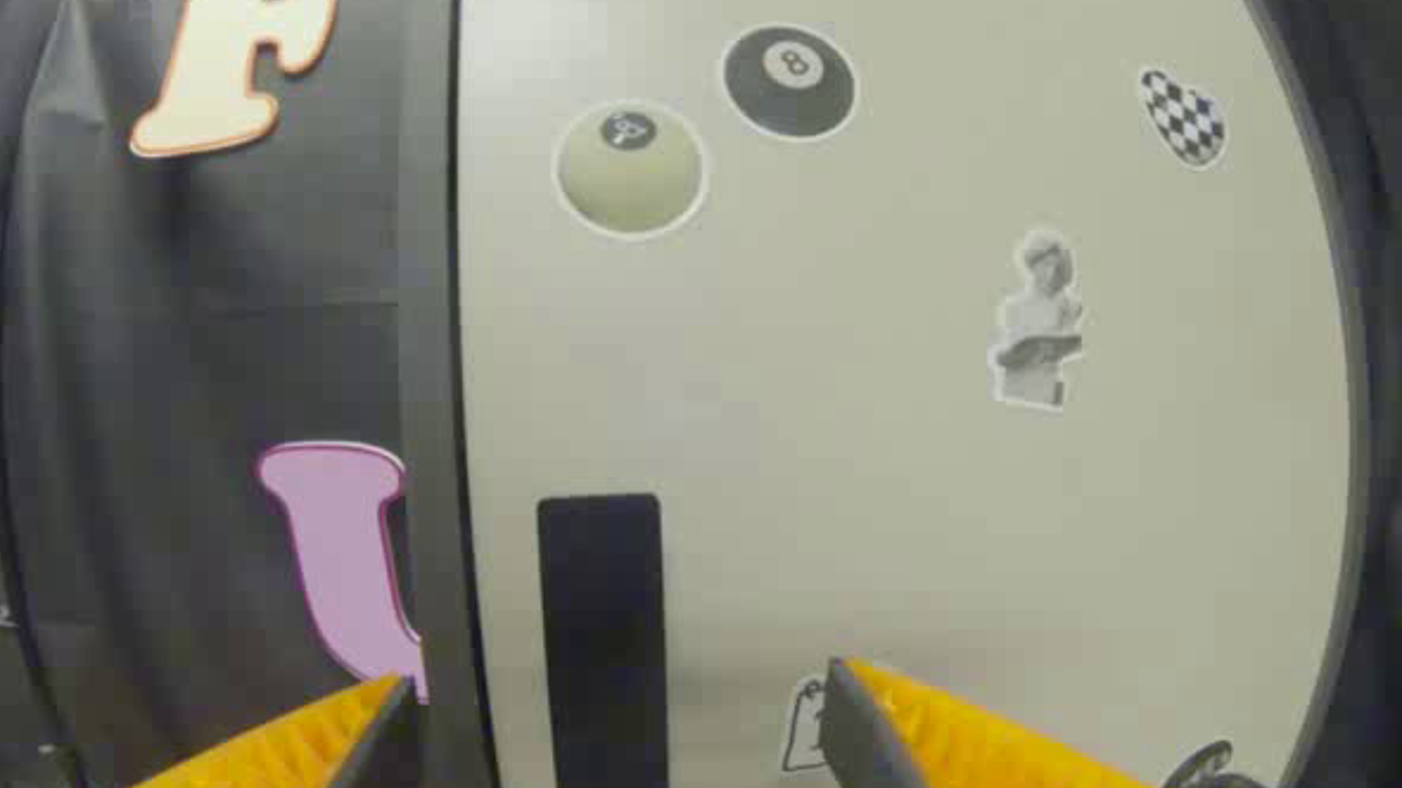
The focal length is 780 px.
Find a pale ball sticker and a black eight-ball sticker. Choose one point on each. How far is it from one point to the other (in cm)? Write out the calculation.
Pale ball sticker: pixel (632, 169), depth ≈ 17.7 cm
Black eight-ball sticker: pixel (786, 81), depth ≈ 18.1 cm
Difference in the image plane ≈ 4.9 cm
Depth difference = 18.1 − 17.7 = 0.4 cm
Total distance = √(difference in the image plane² + depth difference²) = √(4.9² + 0.4²) = 4.9 cm
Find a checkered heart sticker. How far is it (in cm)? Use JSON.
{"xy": [1182, 119], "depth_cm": 18.7}
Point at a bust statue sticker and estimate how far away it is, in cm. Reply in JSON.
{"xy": [1040, 316], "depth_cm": 17.9}
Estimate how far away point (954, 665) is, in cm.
16.8
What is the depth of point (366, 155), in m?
0.514
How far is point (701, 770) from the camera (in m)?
0.162
